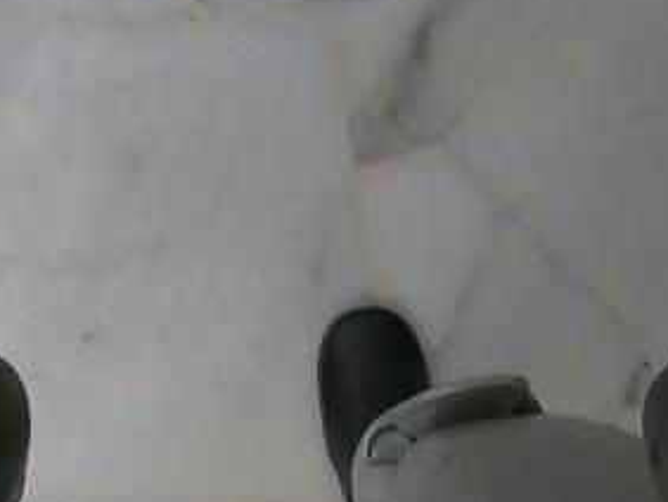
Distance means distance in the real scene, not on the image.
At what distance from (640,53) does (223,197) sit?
27.1cm

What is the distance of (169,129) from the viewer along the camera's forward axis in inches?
23.97

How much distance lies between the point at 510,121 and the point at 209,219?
0.20 meters

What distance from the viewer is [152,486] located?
60.7cm

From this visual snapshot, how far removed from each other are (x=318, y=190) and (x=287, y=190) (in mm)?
19

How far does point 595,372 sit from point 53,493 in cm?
35.7

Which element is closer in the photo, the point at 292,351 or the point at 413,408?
the point at 413,408

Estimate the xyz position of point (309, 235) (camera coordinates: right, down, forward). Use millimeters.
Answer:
(-16, -9, 611)

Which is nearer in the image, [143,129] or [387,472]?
[387,472]

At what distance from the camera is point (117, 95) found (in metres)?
0.61

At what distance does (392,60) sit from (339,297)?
0.491 ft

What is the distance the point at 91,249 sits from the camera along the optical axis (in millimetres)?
608

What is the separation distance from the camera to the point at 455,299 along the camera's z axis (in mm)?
614

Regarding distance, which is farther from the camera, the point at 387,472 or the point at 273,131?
the point at 273,131

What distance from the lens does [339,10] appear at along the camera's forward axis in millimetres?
609

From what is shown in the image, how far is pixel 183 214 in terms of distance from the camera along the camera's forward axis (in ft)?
2.00

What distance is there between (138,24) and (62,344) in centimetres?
20.7

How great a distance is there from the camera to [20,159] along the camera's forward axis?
606 mm

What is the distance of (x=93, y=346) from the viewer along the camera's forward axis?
1.994 ft

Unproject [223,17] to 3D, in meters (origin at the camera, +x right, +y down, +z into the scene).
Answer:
(-0.069, -0.144, 0.608)

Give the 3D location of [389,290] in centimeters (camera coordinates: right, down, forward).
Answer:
(3.4, 2.5, 61.3)
